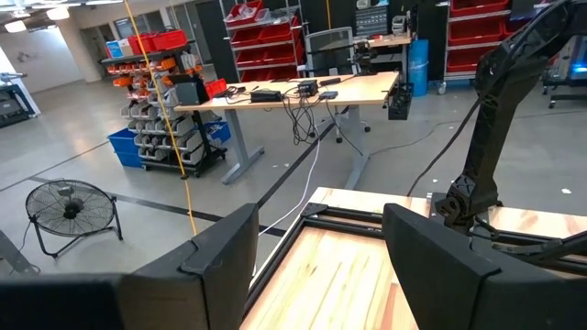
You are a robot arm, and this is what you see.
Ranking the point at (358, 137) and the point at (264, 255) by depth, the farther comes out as the point at (358, 137).
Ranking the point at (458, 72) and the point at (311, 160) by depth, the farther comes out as the point at (458, 72).
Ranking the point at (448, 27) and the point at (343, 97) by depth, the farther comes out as the point at (448, 27).
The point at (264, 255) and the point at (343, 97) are 3.8 feet apart.
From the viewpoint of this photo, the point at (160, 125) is 9.7 feet away.
